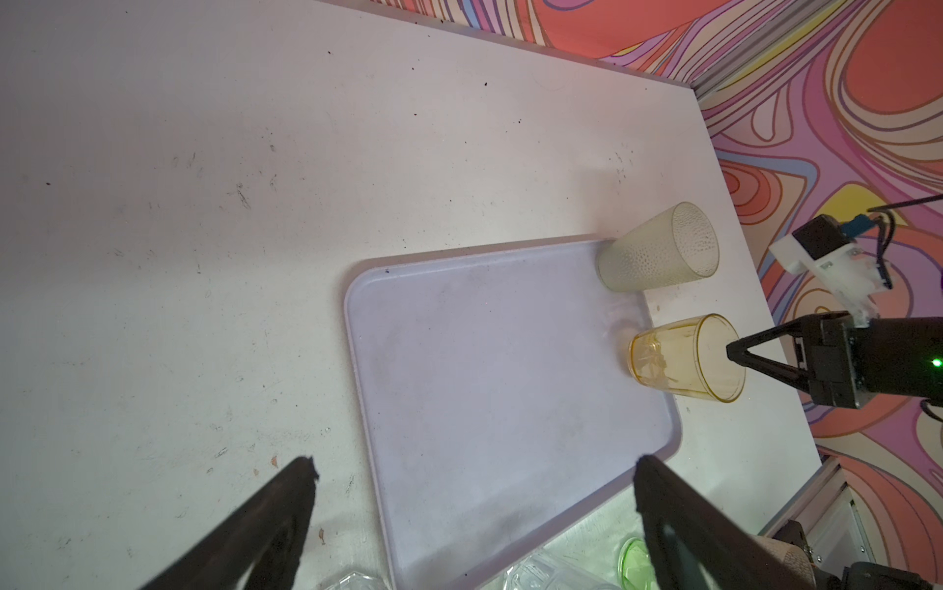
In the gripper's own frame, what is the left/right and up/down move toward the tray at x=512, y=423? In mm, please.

right by 42, down by 175

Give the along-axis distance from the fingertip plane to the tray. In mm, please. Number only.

181

